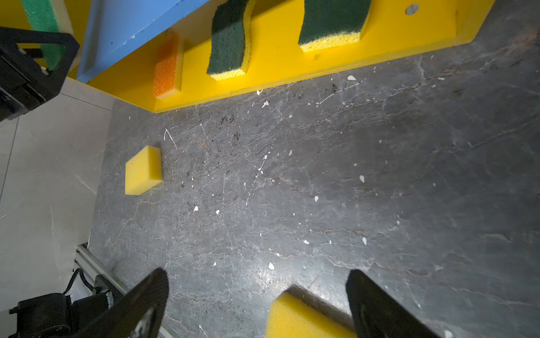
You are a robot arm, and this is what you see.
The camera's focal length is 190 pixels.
Right now, the yellow sponge at (294, 319) is 13.3 centimetres from the gripper tips.
